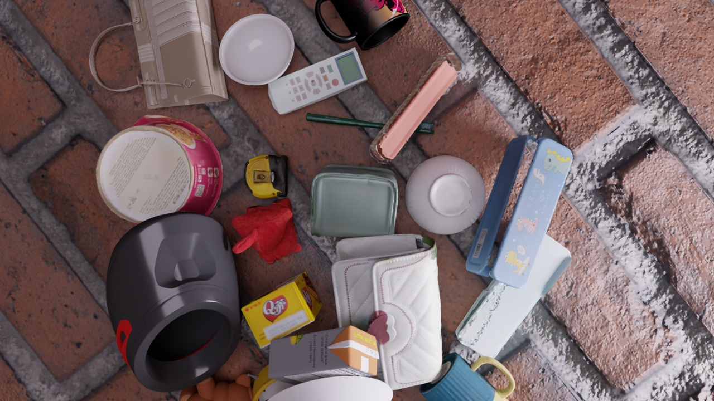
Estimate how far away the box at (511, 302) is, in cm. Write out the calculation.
Edges: (555, 240), (469, 348)
True size ≈ 20.1 cm
Size in the image = sqrt((555 - 469)^2 + (348 - 240)^2) = 138 px
Focal length ≈ 510 px
Distance = focal length * true size / size in the image = 510 * 20.1 / 138 = 74.3 cm
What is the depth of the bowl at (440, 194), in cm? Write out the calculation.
Edges: (405, 194), (485, 194)
True size ≈ 11.5 cm
Size in the image = 485 - 405 = 80 px
Distance = focal length * true size / size in the image = 510 * 11.5 / 80 = 73.3 cm
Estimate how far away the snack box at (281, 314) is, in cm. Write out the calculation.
Edges: (250, 330), (317, 293)
True size ≈ 10.7 cm
Size in the image = sqrt((317 - 250)^2 + (330 - 293)^2) = 77 px
Distance = focal length * true size / size in the image = 510 * 10.7 / 77 = 70.9 cm
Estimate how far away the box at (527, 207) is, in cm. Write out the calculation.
Edges: (546, 137), (495, 280)
True size ≈ 21.4 cm
Size in the image = sqrt((546 - 495)^2 + (280 - 137)^2) = 152 px
Distance = focal length * true size / size in the image = 510 * 21.4 / 152 = 71.8 cm
